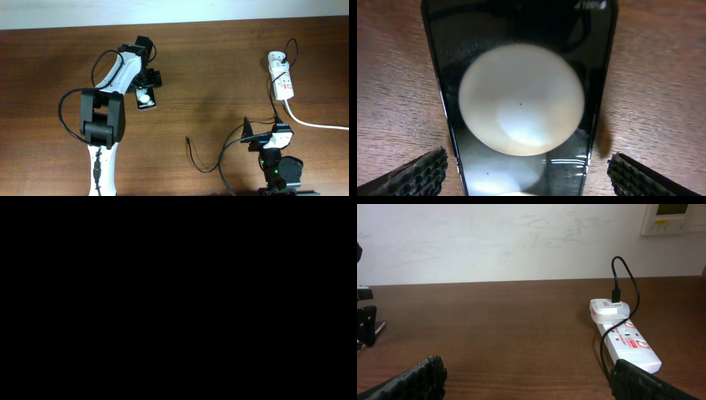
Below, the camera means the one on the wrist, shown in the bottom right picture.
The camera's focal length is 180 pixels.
<question>What's the horizontal offset of the adapter at (x=609, y=307) from the tool tip in this view?</question>
<answer>15.2 centimetres to the right.</answer>
<question>What advance is still needed to bring the fingertips level with the adapter at (x=609, y=307)?</question>
<answer>Approximately 23.4 centimetres.</answer>
